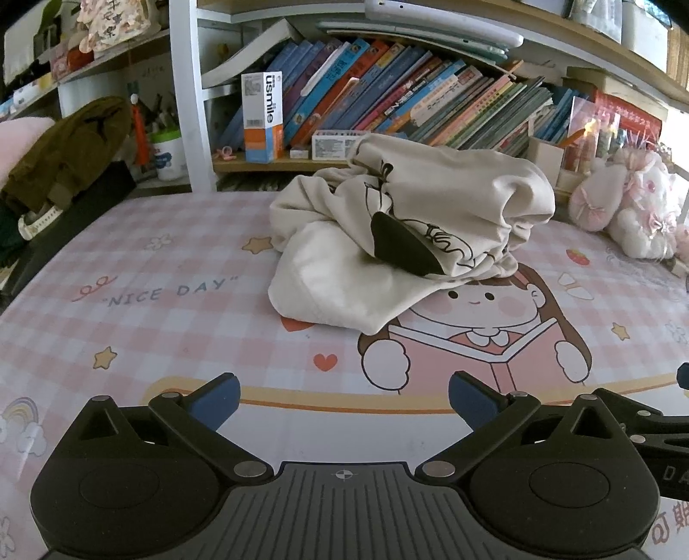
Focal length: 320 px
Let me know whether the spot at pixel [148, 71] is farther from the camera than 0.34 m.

yes

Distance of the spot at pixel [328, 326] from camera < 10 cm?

no

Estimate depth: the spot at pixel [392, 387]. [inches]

8.2 in

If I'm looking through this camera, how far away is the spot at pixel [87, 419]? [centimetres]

6.1 cm

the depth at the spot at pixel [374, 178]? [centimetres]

32.4 cm

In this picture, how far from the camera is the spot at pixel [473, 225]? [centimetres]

26.3 cm

